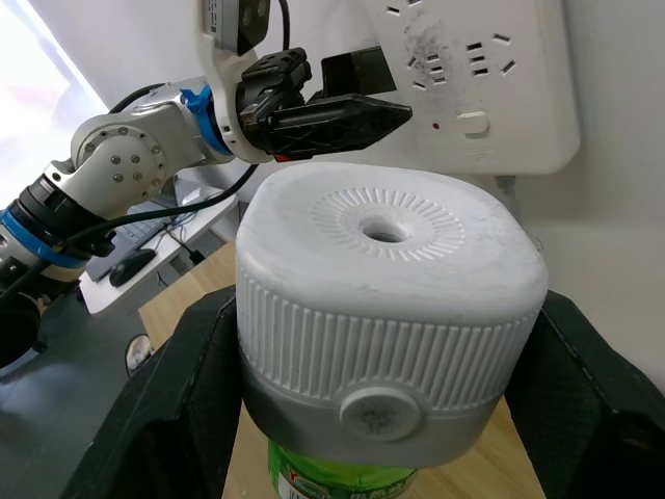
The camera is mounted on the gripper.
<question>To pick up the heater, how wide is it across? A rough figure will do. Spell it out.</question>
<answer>Five centimetres</answer>
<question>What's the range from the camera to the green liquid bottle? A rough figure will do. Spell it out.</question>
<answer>Nine centimetres</answer>
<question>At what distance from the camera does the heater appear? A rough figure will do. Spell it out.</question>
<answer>Six centimetres</answer>
